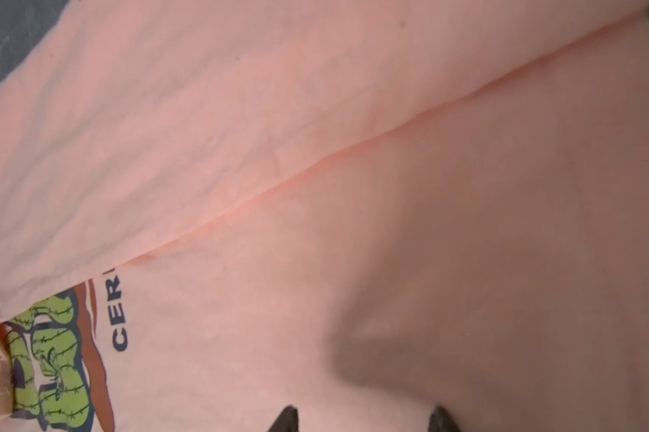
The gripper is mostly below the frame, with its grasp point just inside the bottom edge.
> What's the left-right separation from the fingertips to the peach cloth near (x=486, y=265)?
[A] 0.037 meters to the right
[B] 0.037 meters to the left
A
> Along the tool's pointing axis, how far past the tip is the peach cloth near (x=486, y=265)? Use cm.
1.5 centimeters
